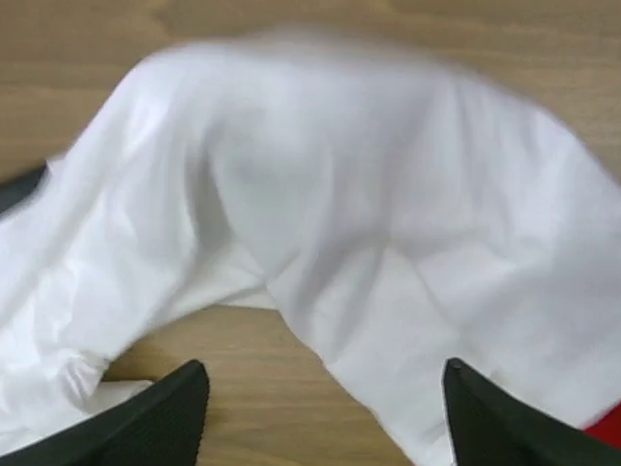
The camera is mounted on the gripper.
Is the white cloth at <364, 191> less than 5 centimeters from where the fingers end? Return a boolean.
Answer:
false
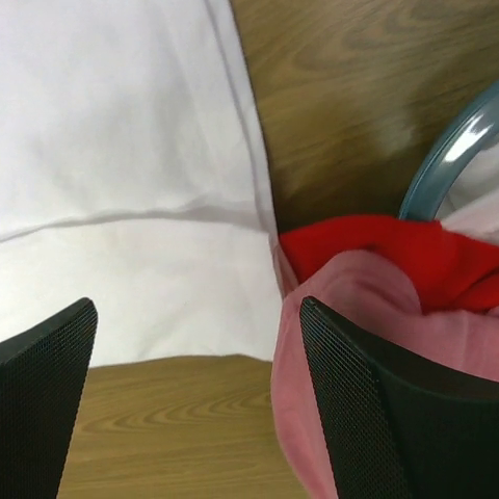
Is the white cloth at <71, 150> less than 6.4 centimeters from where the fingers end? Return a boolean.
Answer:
false
